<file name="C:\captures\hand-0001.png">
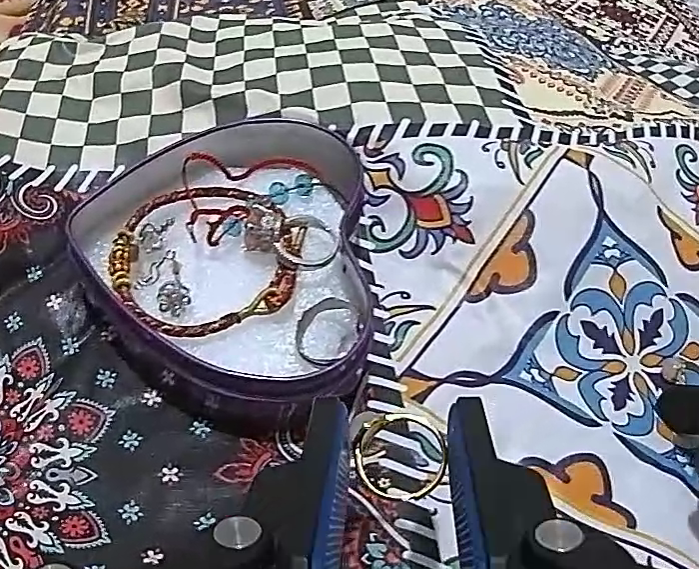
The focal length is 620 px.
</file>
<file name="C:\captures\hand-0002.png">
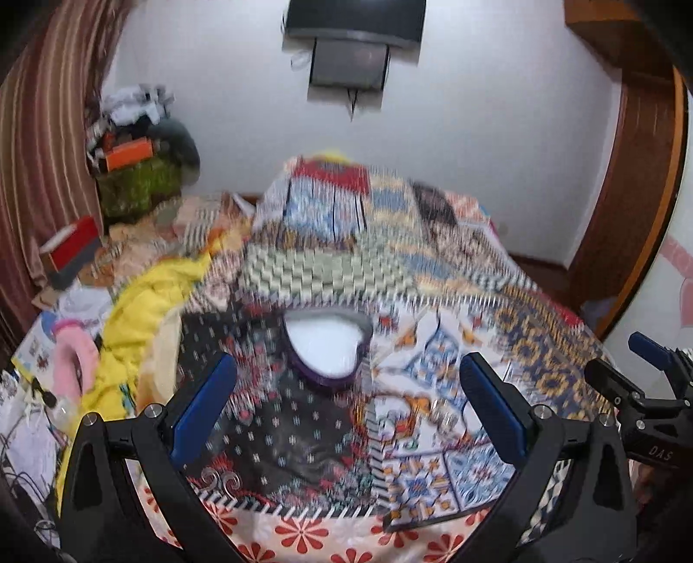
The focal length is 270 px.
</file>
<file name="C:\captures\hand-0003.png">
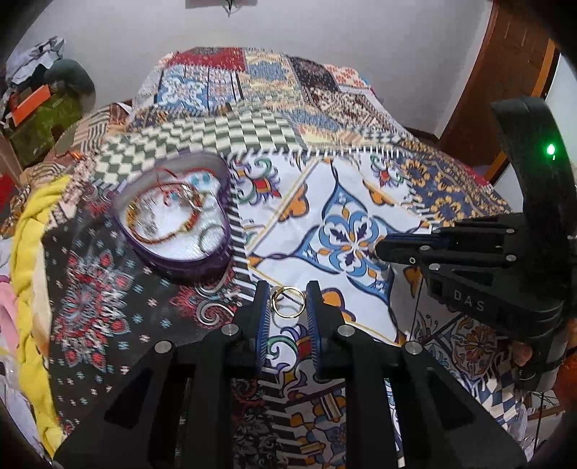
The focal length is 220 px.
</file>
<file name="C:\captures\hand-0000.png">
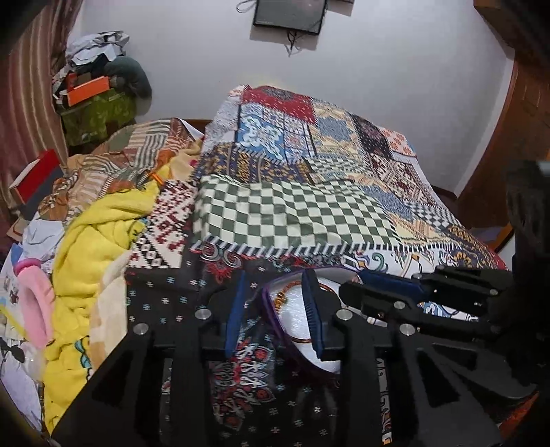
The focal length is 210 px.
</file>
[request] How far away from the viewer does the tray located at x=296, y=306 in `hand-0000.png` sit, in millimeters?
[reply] approx. 161 millimeters
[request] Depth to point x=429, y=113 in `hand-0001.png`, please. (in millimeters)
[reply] approx. 247 millimeters
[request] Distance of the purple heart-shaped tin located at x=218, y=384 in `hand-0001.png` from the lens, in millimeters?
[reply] approx. 164 millimeters
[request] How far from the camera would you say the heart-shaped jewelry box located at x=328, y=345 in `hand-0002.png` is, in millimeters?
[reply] approx. 272 millimeters
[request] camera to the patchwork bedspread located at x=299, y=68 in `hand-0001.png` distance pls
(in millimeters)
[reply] approx. 263 millimeters
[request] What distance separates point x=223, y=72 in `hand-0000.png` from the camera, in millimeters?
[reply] approx. 1095 millimeters
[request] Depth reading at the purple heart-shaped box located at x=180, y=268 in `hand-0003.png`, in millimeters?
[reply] approx. 126 millimeters
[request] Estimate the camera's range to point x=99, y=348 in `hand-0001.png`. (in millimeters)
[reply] approx. 193 millimeters
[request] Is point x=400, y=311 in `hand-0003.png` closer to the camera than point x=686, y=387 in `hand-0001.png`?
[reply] yes
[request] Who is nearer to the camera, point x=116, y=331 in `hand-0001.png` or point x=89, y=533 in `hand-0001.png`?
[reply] point x=89, y=533 in `hand-0001.png`
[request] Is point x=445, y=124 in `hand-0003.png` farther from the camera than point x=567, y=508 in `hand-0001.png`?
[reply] yes
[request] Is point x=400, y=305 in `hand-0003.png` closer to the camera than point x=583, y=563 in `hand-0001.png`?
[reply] no
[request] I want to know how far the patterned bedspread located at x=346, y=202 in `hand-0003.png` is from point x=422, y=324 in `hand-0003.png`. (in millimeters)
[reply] approx. 129 millimeters
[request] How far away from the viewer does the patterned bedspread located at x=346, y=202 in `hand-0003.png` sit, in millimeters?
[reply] approx. 200 millimeters
